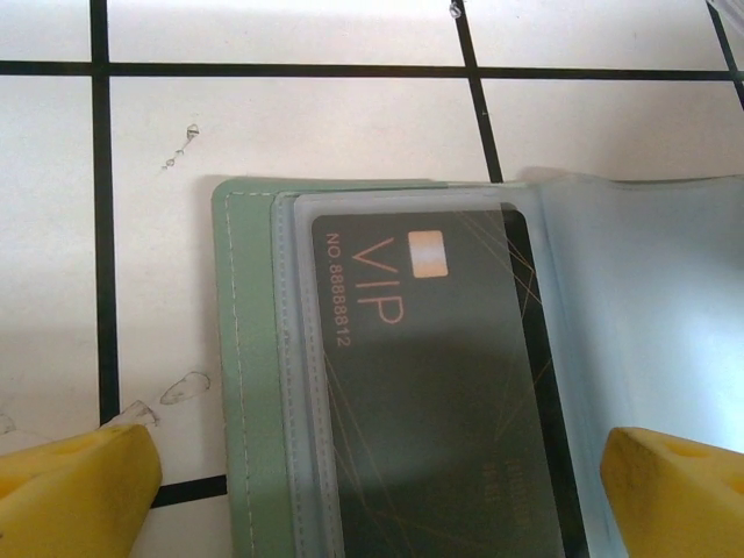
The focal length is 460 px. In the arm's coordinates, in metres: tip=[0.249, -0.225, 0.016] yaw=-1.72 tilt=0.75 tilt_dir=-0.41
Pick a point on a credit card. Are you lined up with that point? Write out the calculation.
Credit card: at (443, 467)
Where the gripper would land if it went straight down: (375, 448)
Error right in the picture ≈ 0.015 m
Error up in the picture ≈ -0.004 m
Picture right, in the arm's axes = (cos(yaw), sin(yaw)) = (cos(-1.72), sin(-1.72)) = (-0.149, -0.989)
Picture up, in the arm's axes = (-sin(yaw), cos(yaw)) = (0.989, -0.149)
Move = error right * picture right + error up * picture up = 0.015 * (-0.149, -0.989) + (-0.004) * (0.989, -0.149) = (-0.006, -0.014) m
Target = tip + move = (0.249, -0.225) + (-0.006, -0.014) = (0.243, -0.239) m
Length of the move = sqrt((-0.006)^2 + (-0.014)^2) = 0.015 m
Lined up (within 0.02 m)? 0.015 < 0.02, so yes
